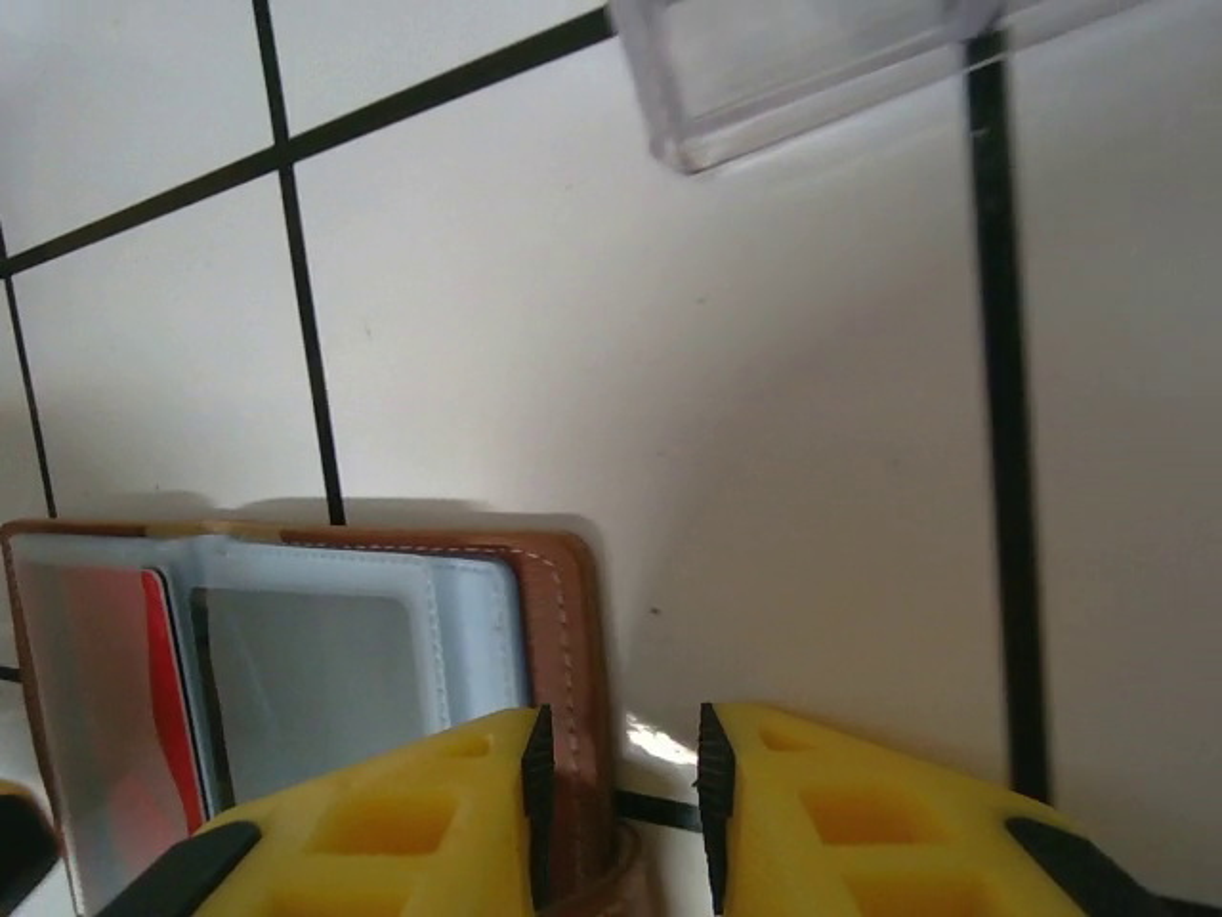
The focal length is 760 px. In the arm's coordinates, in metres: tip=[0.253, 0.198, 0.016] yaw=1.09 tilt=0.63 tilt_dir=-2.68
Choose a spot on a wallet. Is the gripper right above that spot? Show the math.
Wallet: pixel (214, 663)
Spot straight below the gripper: (655, 721)
Error right in the picture ≈ -0.081 m
Error up in the picture ≈ -0.003 m
Picture right, in the arm's axes = (cos(yaw), sin(yaw)) = (cos(1.09), sin(1.09)) = (0.462, 0.887)
Picture up, in the arm's axes = (-sin(yaw), cos(yaw)) = (-0.887, 0.462)
Move = error right · picture right + error up · picture up = -0.081 · (0.462, 0.887) + (-0.003) · (-0.887, 0.462) = (-0.035, -0.073) m
Goal = tip + move = (0.253, 0.198) + (-0.035, -0.073) = (0.218, 0.125) m
Length of the move = √((-0.035)² + (-0.073)²) = 0.081 m
Lined up (within 0.02 m)? 0.081 ≥ 0.02, so no
